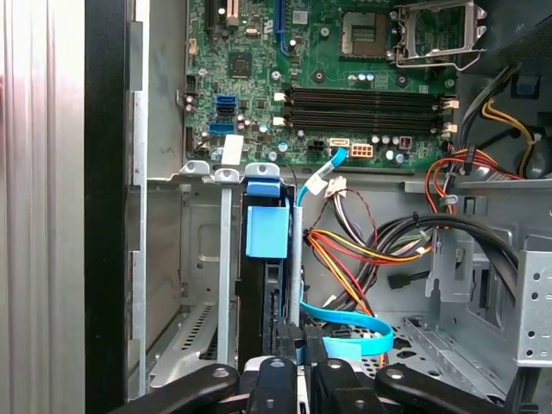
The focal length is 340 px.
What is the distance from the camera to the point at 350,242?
0.256 metres

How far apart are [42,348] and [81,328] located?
0.045 meters

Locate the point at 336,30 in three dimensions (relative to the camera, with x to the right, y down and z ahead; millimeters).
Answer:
(54, -162, 302)

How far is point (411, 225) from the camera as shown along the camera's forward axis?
27.8 centimetres

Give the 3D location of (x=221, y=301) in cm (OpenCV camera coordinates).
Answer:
(-2.9, 4.7, 17.9)

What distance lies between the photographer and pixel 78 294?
0.336 meters

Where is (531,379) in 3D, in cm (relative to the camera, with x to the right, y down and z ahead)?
(14.4, 9.5, 19.1)

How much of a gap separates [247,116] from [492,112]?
0.665 ft

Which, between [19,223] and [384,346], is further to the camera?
[19,223]

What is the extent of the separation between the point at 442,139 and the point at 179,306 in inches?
11.01

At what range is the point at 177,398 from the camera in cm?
8.7

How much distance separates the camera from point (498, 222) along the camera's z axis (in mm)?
243

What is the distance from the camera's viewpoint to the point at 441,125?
0.966 ft

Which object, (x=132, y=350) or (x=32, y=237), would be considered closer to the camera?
(x=132, y=350)

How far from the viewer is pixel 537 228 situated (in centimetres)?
20.5

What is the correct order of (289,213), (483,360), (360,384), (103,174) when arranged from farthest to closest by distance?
(483,360), (289,213), (103,174), (360,384)

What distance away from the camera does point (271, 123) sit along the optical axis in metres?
0.306

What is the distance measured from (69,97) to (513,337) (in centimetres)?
39.5

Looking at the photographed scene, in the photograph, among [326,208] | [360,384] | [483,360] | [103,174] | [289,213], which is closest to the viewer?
[360,384]

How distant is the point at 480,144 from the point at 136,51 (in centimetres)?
30.5

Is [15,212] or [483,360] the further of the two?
[15,212]

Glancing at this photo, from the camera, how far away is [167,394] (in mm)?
89

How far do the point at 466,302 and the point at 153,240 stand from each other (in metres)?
0.252
